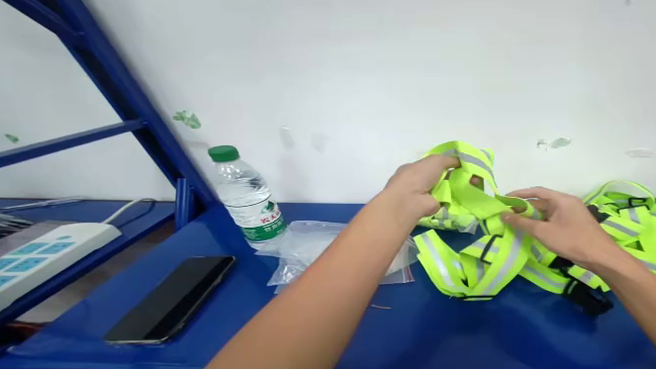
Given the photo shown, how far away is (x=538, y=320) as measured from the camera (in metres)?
0.374

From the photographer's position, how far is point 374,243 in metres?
0.253

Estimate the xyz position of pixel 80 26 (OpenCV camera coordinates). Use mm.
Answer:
(-303, -275, 566)

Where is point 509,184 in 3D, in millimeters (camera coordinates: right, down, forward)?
(464, -3, 717)

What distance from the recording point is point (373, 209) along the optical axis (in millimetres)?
273

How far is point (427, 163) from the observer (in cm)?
29.4

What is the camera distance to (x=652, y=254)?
0.982 feet

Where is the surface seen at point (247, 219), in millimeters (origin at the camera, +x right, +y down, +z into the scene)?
(-107, 69, 522)

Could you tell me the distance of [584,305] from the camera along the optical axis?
0.300 meters

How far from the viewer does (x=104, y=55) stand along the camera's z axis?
594mm

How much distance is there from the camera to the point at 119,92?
629 millimetres

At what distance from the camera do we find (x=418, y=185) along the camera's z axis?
0.280 metres
